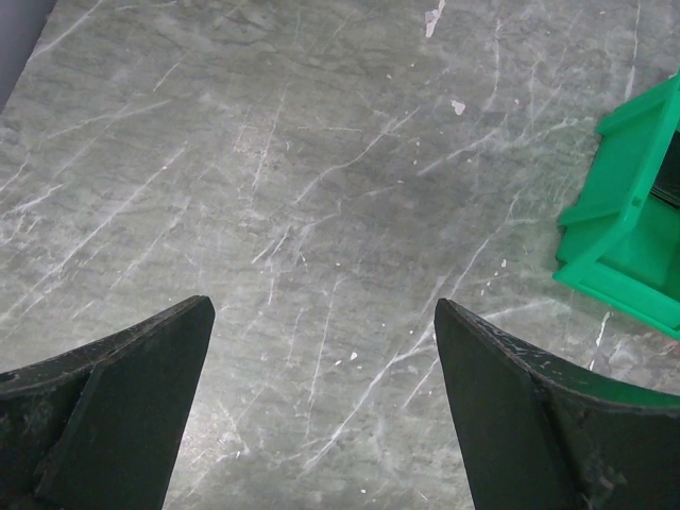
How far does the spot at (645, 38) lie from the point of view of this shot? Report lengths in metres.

Approx. 0.374 metres

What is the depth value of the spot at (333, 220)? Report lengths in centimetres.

Approx. 32.8 centimetres

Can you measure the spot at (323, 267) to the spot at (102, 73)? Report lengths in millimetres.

Approx. 226 millimetres

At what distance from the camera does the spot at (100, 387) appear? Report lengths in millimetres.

Approx. 83 millimetres

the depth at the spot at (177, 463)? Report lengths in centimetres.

Approx. 30.1 centimetres

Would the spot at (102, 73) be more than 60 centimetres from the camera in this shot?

No

